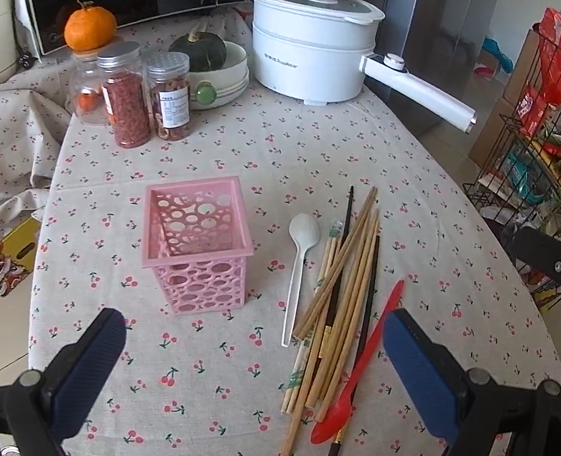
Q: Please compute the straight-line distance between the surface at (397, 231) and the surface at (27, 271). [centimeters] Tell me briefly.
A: Just about 76.2 centimeters.
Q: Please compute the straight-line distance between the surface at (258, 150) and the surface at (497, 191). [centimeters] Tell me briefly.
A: Just about 46.0 centimeters.
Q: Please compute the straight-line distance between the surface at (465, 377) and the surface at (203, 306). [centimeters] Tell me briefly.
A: Just about 23.1 centimeters.
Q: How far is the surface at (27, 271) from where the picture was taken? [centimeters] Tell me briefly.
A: Somewhere near 54.1 centimeters.
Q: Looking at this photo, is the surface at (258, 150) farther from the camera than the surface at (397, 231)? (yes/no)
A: Yes.
